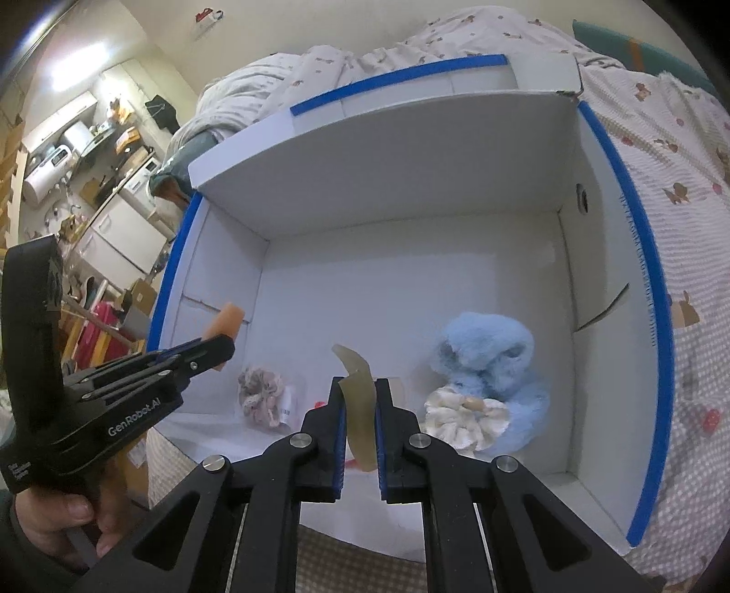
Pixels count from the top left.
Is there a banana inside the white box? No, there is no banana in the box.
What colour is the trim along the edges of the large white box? Blue
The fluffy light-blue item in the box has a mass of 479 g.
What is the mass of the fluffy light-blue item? 479 g
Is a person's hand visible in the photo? Yes, a hand is visible at the lower left.
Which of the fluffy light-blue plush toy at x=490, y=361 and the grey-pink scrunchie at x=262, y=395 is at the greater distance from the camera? grey-pink scrunchie
